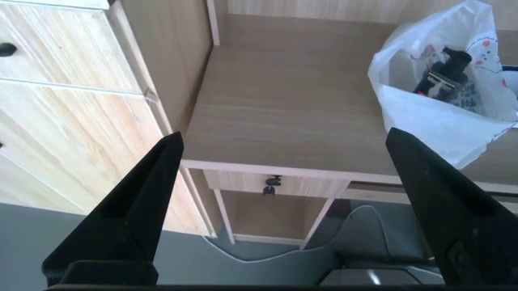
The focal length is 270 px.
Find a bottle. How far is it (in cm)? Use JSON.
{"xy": [439, 85], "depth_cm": 47.7}
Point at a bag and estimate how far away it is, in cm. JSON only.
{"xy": [459, 125], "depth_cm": 42.2}
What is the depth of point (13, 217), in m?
1.183
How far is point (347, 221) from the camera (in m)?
1.142
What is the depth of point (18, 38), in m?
0.346
